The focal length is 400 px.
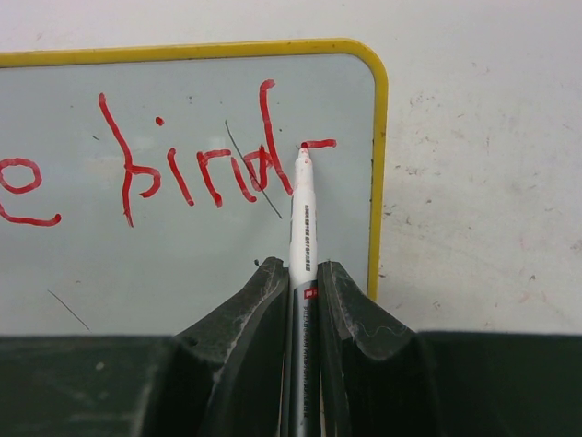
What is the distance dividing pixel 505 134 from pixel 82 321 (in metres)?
0.399

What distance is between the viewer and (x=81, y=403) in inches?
1.17

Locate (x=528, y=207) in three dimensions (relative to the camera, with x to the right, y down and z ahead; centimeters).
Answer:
(21.3, -1.0, 34.6)

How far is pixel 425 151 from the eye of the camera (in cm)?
38.4

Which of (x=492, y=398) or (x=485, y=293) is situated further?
(x=485, y=293)

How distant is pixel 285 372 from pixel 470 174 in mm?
323

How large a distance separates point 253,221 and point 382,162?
0.070 metres

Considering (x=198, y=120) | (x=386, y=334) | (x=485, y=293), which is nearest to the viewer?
(x=386, y=334)

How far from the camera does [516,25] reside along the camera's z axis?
1.554ft

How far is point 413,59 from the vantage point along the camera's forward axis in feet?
1.482

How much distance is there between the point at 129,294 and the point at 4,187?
83 millimetres

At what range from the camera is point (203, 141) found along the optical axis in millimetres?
183

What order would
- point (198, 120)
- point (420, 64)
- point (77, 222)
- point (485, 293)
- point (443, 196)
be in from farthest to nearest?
point (420, 64), point (443, 196), point (485, 293), point (77, 222), point (198, 120)

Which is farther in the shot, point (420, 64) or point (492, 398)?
point (420, 64)

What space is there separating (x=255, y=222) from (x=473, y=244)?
217 millimetres

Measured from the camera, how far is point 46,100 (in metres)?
0.178

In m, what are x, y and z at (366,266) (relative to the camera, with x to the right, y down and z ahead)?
(0.040, 0.025, 0.209)

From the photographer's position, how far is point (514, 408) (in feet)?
0.092

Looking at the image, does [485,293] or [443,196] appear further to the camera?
[443,196]

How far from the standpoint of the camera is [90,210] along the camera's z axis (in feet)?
0.674

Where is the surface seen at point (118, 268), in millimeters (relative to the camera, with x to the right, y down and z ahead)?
(-95, 28, 224)

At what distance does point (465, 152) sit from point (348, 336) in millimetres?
355

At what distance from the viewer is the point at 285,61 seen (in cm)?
16.3
